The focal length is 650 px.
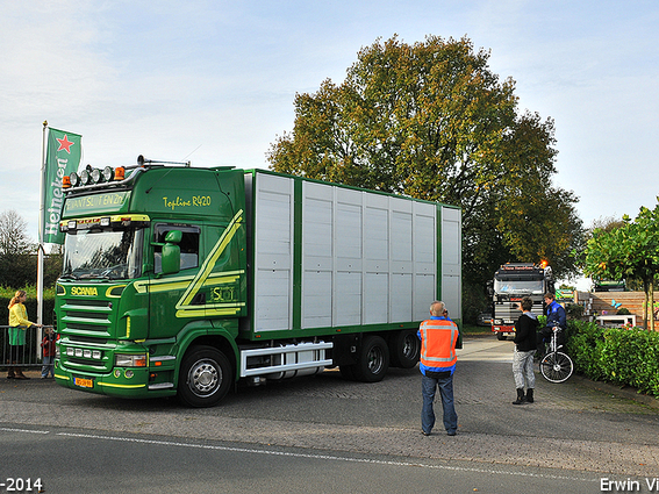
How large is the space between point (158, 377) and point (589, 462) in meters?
5.92

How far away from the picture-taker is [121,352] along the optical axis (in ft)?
30.8

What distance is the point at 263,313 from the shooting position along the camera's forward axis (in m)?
11.0

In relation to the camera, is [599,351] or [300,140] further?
[300,140]

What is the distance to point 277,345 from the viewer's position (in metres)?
11.4

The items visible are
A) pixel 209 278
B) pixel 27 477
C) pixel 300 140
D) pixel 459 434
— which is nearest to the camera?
pixel 27 477

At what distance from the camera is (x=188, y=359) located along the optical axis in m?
9.98

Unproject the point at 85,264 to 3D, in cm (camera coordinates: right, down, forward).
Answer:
(-380, 27, 1008)

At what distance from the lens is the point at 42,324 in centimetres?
1439

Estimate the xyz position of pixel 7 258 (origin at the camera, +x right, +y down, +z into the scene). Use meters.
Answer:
(-16.99, 0.61, 34.15)

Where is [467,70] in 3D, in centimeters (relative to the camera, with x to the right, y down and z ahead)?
(644, -823, 3041)

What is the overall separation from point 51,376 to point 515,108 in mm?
25266

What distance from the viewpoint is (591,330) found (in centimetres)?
1371

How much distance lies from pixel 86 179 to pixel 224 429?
185 inches

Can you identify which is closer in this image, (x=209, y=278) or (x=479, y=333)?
(x=209, y=278)

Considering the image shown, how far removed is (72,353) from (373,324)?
594 centimetres

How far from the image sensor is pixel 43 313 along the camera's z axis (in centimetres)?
1558

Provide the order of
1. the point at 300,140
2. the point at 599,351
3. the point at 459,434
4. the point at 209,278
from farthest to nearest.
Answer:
1. the point at 300,140
2. the point at 599,351
3. the point at 209,278
4. the point at 459,434

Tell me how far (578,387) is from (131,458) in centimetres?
926

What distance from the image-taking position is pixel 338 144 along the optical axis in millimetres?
33445

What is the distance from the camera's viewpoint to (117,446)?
7480 millimetres

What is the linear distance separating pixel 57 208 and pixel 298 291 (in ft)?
23.3

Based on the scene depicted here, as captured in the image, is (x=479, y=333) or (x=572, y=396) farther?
(x=479, y=333)
